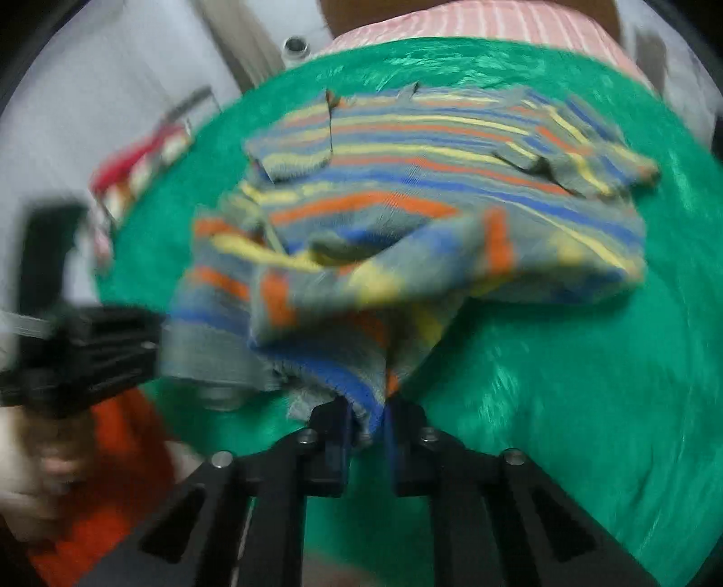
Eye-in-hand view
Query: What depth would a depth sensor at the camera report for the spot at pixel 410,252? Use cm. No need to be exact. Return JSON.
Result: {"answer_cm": 10}
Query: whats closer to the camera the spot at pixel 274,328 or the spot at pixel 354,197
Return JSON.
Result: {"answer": "spot at pixel 274,328"}
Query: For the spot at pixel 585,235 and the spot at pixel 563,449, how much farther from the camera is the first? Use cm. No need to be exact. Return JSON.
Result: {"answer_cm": 3}
